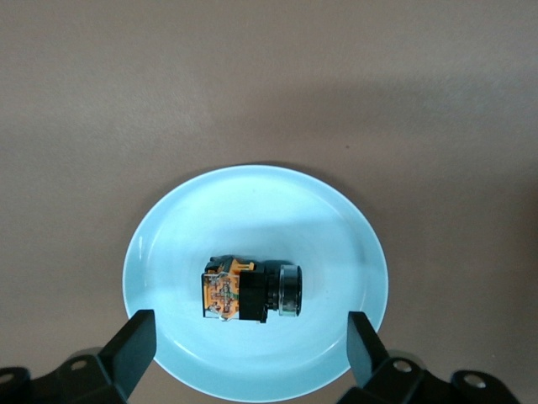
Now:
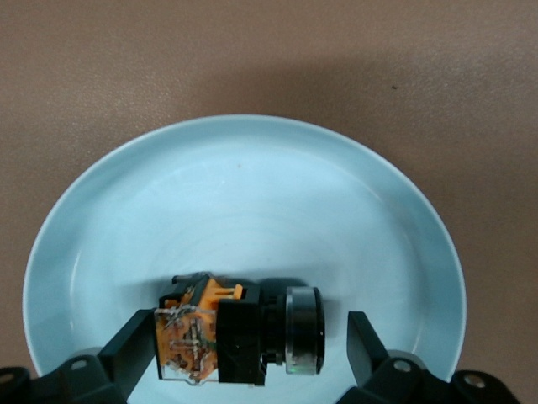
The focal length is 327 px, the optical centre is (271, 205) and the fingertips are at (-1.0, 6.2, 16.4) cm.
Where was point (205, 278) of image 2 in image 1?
[230, 258]
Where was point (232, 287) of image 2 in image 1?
[247, 264]
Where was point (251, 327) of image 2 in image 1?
[259, 287]
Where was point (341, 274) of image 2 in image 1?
[315, 258]
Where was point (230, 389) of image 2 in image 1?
[245, 323]
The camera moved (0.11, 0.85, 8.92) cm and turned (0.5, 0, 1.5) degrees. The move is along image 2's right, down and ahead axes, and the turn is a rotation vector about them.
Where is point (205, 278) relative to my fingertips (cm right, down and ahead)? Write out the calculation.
Same point in image 1: (230, 258)
Lens distortion: small
Without the rotation = (230, 258) rotated by (-0.5, 0, -1.5) degrees = (231, 262)
Disparity in x = 231 - 205 = 26 px
Pixels from centre = 231 - 271 = -40 px
Depth = (focal length · move right - pixels from centre · move ahead) / disparity = (327 · 0.11 - (-40) · 8.92) / 26 = (35.97 - (-356.8)) / 26 = 392.77 / 26 = 15.1 cm
Right of the camera = (x - centre x) · depth / focal length = (205 - 271) · 15.1 / 327 = -3.0 cm
Down from the camera = (y - centre y) · depth / focal length = (278 - 205) · 15.1 / 327 = 3.4 cm
From the fingertips = (right, down, depth) - fingertips = (-3.0, 3.4, 15.1) - (-1.0, 6.2, 16.4) = (-2.0, -2.8, -1.3) cm
Between the fingers? no
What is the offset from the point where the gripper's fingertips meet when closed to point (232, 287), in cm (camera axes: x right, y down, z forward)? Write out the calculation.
Same point in image 1: (247, 264)
Lens distortion: small
Without the rotation = (247, 264) rotated by (-0.5, 0, -1.5) degrees = (249, 268)
Disparity in y = 268 - 287 = -19 px
Pixels from centre = 268 - 205 = 63 px
Depth = (focal length · move down - pixels from centre · move ahead) / disparity = (327 · 0.85 - 63 · 8.92) / (-19) = (277.95 - 561.96) / (-19) = -284.01 / (-19) = 14.9 cm
Right of the camera = (x - centre x) · depth / focal length = (232 - 271) · 14.9 / 327 = -1.8 cm
Down from the camera = (y - centre y) · depth / focal length = (287 - 205) · 14.9 / 327 = 3.7 cm
From the fingertips = (right, down, depth) - fingertips = (-1.8, 3.7, 14.9) - (-1.0, 6.2, 16.4) = (-0.8, -2.5, -1.5) cm
Between the fingers? no
